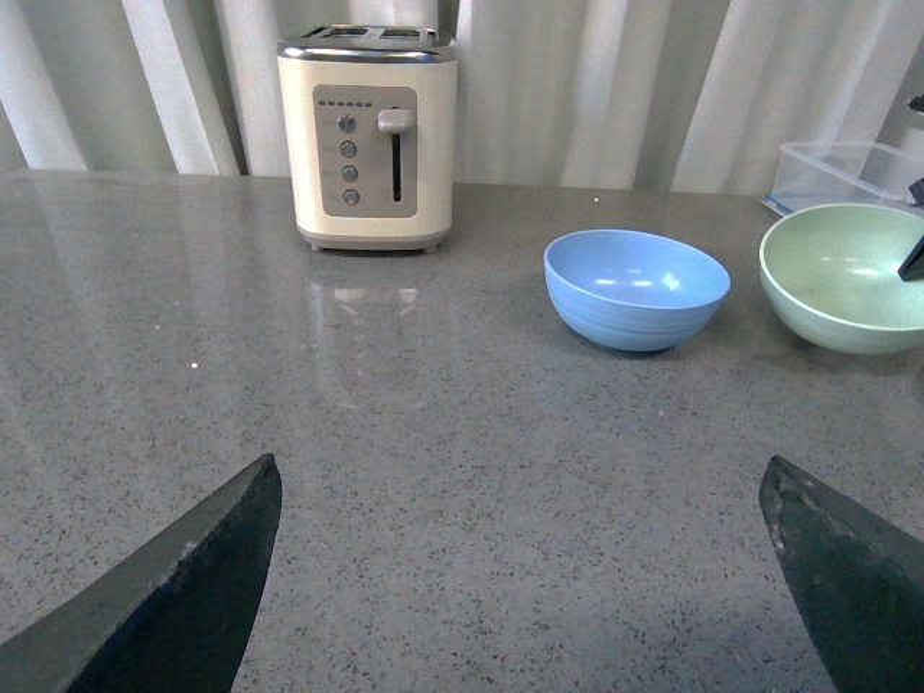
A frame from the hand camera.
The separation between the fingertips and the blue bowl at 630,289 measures 0.42 metres.
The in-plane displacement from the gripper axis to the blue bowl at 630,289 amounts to 0.14 metres to the right and 0.13 metres down.
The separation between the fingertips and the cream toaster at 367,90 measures 0.44 metres.
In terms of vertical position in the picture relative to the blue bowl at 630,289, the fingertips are further down.
